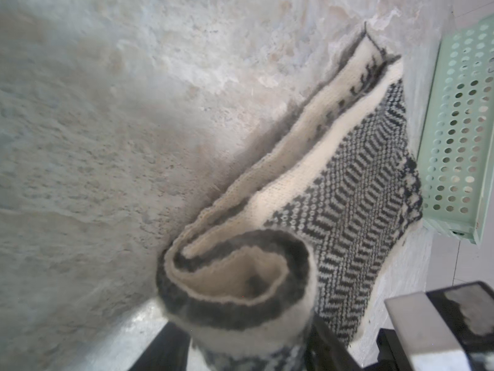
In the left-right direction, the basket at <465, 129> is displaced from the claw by 33.9 centimetres to the right.
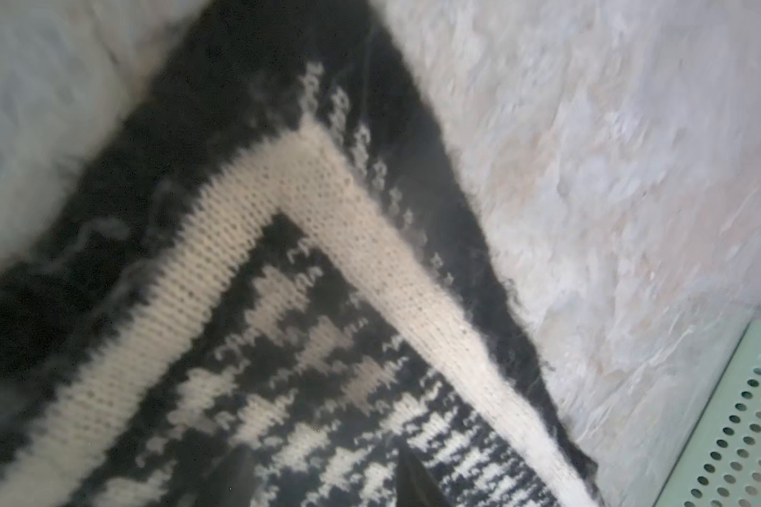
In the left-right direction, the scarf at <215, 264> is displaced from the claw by 2.8 centimetres to the left.
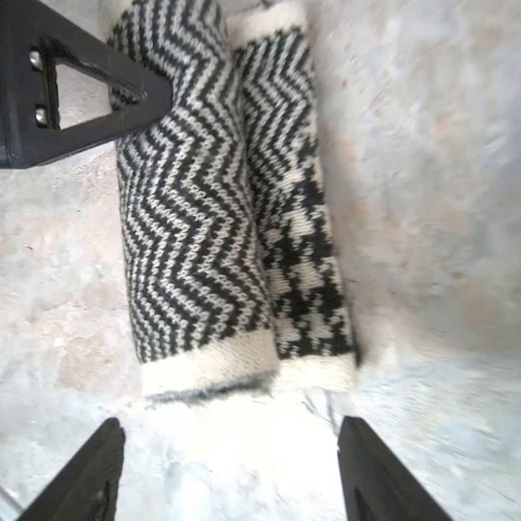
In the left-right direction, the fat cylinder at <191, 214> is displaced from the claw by 2.5 centimetres to the left.
